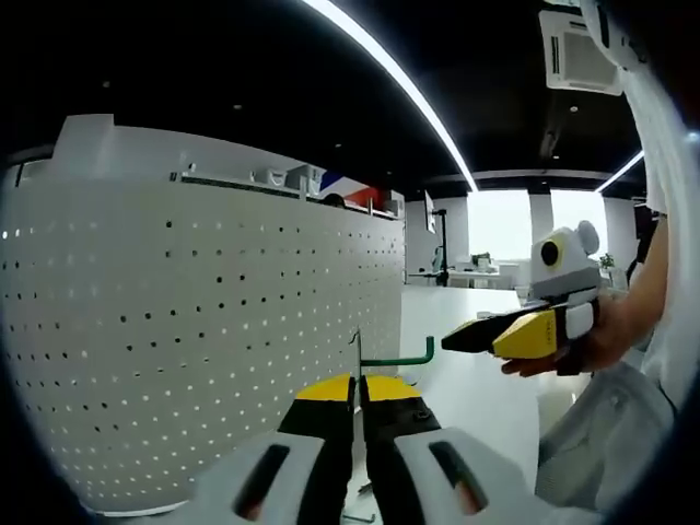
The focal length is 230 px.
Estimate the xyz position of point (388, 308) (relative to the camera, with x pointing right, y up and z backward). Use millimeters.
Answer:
(73, -88, -473)

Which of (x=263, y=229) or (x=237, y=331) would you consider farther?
(x=263, y=229)

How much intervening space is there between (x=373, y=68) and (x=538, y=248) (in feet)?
8.081

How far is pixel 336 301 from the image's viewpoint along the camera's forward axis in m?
0.339

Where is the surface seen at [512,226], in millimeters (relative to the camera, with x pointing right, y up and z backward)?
(3635, 915, -4355)

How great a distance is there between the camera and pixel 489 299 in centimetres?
135.9

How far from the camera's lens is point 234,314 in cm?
21.0

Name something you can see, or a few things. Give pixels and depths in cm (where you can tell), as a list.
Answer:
- white table (481, 377): 46.6 cm
- green hook (403, 361)
- white perforated mounting plate (164, 329): 14.8 cm

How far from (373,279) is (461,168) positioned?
413.0cm

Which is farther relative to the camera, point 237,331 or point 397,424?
point 237,331

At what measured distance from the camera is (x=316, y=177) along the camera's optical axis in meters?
2.908

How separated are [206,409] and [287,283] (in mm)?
177

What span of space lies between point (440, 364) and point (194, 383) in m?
0.590

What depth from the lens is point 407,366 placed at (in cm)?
59.4

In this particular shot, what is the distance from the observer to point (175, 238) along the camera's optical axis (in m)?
0.158

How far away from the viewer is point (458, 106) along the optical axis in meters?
2.258

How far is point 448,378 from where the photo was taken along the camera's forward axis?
1.609ft

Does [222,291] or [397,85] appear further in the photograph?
[397,85]
